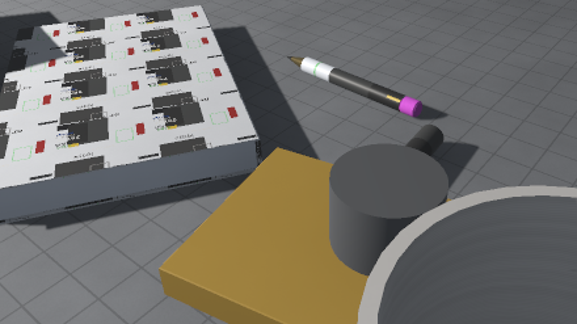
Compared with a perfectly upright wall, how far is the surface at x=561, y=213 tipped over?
0°
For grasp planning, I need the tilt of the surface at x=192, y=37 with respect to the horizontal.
0°
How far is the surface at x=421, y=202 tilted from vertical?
90°
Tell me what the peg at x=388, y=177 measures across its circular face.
4.7 centimetres
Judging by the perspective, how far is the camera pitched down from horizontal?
37°
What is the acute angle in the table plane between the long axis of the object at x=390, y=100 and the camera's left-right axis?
44°
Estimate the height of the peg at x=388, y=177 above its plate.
3.2 centimetres
